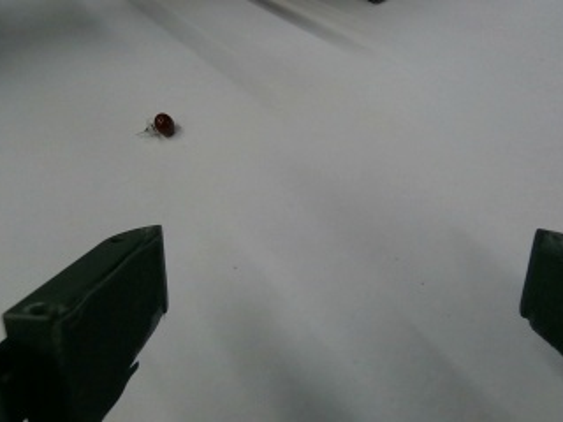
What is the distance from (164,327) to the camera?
14.0 cm

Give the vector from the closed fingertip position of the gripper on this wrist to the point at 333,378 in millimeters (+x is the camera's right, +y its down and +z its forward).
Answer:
(1, 47, 8)

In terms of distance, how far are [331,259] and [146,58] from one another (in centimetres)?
19.3

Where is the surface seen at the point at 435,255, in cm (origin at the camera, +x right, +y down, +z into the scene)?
(5.8, 1.7, 14.0)

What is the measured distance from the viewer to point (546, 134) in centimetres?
16.6

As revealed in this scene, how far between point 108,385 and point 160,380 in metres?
0.068

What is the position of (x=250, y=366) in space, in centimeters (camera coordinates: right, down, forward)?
(-1.0, 5.1, 12.7)

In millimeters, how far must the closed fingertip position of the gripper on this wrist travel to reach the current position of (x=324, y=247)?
38

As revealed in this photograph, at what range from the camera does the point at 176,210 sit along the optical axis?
17.2cm

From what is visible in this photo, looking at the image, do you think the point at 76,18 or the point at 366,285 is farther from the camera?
the point at 76,18

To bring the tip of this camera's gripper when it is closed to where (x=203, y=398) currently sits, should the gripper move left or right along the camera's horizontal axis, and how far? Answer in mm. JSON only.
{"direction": "left", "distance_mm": 40}

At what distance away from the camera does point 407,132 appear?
180 mm

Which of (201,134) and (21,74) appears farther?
(21,74)

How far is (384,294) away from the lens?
134 mm

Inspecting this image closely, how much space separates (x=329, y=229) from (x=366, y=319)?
39mm

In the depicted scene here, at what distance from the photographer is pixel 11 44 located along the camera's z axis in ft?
0.955

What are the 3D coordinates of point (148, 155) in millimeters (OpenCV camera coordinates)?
(-67, -28, 197)

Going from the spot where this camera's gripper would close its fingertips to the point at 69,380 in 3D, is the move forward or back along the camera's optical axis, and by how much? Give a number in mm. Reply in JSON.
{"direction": "back", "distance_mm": 54}

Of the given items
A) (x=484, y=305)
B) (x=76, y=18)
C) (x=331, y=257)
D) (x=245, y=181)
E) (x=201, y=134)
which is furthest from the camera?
(x=76, y=18)

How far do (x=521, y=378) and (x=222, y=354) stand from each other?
0.095 m

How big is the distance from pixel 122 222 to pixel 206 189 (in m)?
0.039

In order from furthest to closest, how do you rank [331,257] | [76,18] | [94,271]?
[76,18] > [331,257] > [94,271]

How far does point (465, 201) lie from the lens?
0.151 metres

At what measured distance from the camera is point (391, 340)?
0.124 meters

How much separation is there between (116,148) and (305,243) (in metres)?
0.117

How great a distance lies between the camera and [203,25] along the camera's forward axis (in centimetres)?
27.2

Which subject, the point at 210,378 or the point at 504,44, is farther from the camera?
the point at 504,44
